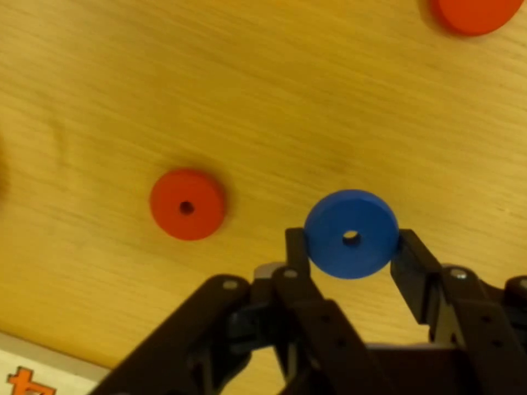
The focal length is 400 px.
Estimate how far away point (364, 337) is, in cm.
23.2
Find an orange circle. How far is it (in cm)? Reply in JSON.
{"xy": [186, 198], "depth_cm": 19.3}
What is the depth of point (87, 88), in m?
0.183
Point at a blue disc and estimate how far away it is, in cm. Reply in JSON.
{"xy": [350, 221], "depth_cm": 15.4}
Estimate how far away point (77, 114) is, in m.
0.188
